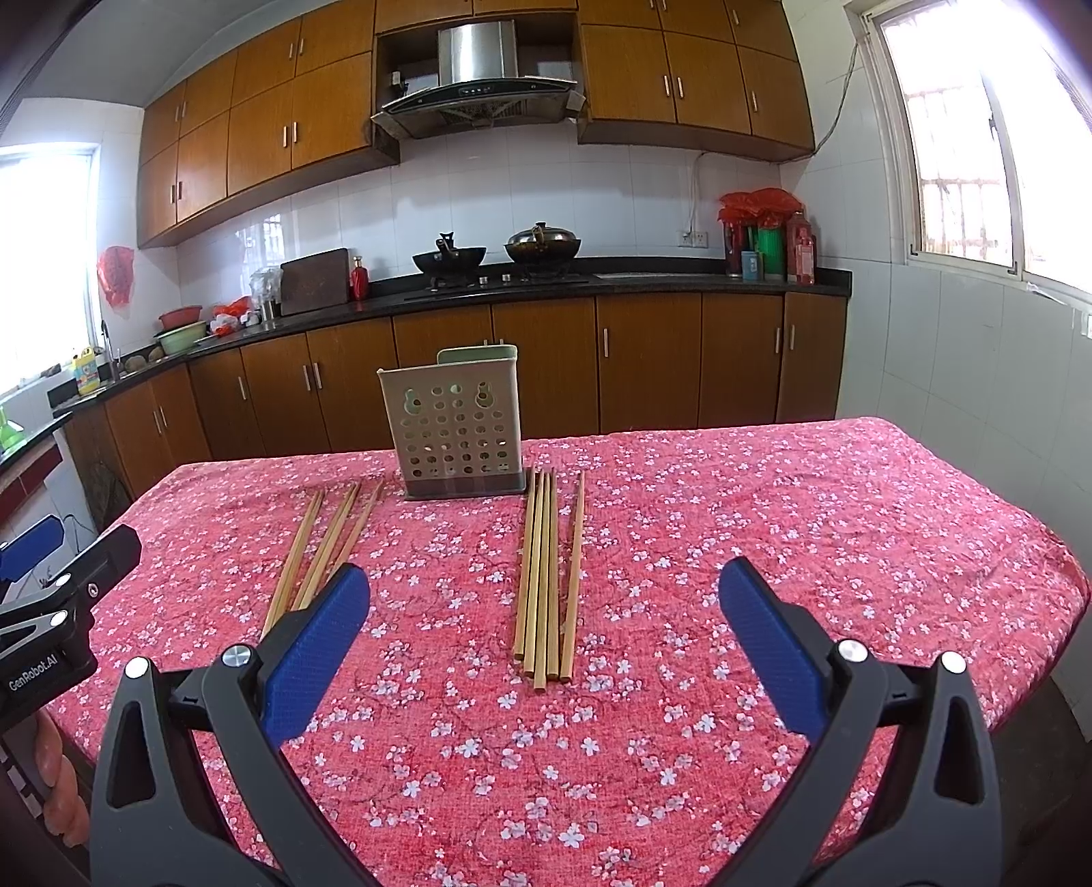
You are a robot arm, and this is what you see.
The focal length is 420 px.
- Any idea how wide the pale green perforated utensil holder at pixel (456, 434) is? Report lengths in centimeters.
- Around 12 cm.
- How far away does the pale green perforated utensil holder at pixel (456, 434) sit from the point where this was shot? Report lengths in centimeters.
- Around 38 cm.
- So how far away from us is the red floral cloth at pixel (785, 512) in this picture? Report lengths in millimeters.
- Around 340 mm.
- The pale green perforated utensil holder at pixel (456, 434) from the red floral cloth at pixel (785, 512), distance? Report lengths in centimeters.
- Around 31 cm.
